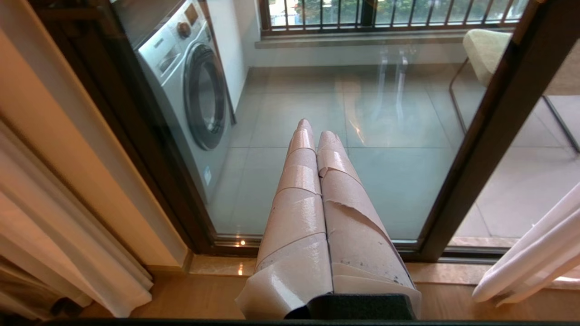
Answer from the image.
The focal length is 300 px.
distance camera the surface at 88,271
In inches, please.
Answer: ~33.0 inches
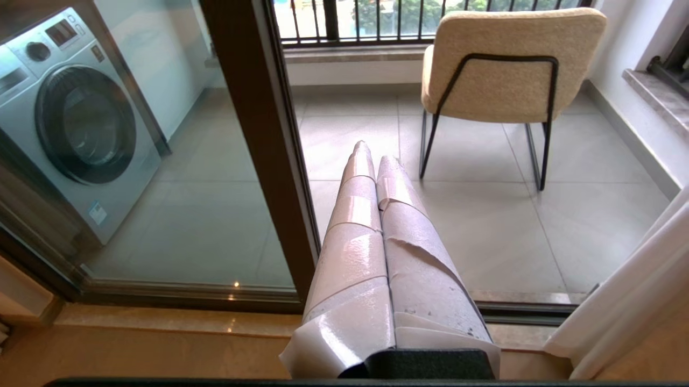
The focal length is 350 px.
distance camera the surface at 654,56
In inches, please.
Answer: ~68.3 inches
